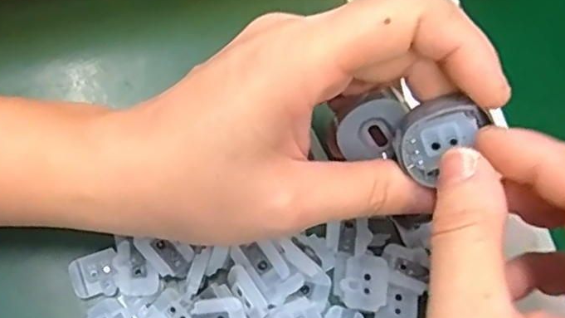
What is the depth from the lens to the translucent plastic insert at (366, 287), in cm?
23.2
